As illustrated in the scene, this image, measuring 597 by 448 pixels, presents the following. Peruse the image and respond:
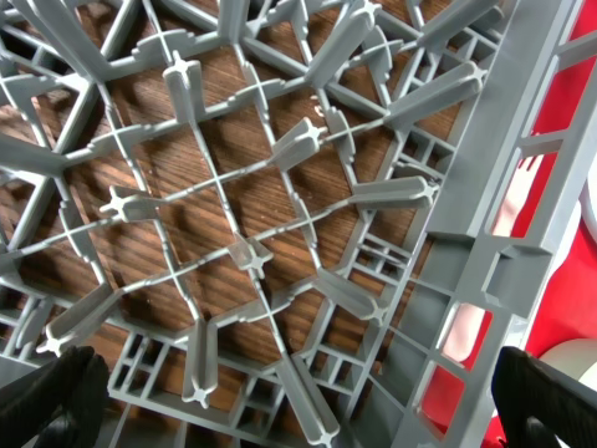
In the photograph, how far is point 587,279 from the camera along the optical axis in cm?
28.9

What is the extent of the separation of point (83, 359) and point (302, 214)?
5.53 inches

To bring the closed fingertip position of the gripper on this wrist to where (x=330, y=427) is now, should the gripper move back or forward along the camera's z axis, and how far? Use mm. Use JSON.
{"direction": "forward", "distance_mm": 63}

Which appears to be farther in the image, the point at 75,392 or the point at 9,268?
the point at 9,268

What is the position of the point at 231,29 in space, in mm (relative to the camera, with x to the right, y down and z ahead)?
(-34, -101, 208)

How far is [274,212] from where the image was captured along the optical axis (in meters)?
0.24

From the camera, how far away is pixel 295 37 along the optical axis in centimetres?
24.0

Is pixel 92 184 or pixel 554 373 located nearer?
pixel 554 373

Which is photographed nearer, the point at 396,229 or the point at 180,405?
the point at 180,405

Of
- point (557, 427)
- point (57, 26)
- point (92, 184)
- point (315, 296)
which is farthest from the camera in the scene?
point (315, 296)

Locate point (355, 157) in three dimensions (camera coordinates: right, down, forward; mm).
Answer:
(35, -41, 248)

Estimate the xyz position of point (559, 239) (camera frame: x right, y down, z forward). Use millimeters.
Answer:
(108, 6, 166)

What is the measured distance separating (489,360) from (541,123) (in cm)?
19.1

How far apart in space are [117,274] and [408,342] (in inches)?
6.72

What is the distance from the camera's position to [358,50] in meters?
0.23

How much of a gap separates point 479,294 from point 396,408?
7.9 cm

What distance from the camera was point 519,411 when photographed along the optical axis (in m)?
0.08

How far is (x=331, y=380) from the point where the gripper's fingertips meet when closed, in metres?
0.15

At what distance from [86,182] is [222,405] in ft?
0.49

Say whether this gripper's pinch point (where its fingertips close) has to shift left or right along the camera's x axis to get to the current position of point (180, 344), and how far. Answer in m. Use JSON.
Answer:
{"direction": "left", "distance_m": 0.063}

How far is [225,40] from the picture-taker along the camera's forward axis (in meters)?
0.22

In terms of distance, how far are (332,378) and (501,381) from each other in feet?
0.51

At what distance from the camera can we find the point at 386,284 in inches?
9.91

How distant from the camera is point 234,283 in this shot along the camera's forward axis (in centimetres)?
23.9

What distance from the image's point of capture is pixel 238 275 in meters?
0.24

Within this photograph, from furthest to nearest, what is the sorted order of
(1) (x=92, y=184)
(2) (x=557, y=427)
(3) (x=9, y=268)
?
(1) (x=92, y=184) → (3) (x=9, y=268) → (2) (x=557, y=427)

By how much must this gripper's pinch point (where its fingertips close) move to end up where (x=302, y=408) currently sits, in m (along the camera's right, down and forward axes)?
(0.003, 0.046, 0.079)
